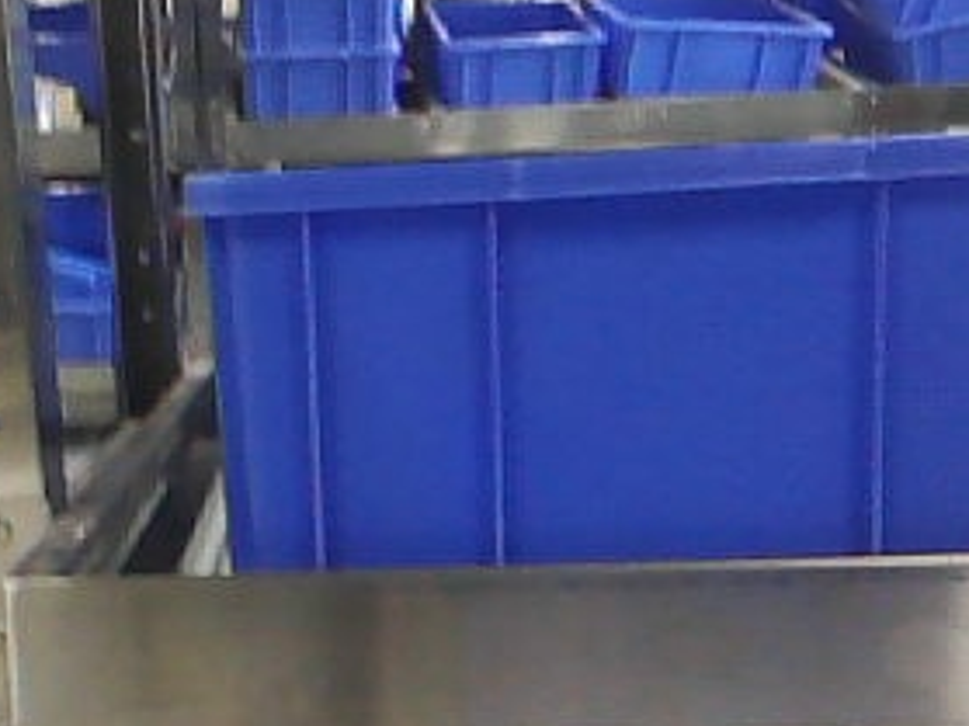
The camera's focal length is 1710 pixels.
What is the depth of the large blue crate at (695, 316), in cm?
62.8
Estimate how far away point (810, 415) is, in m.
0.628
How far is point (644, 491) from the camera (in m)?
0.636
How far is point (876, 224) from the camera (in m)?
0.613
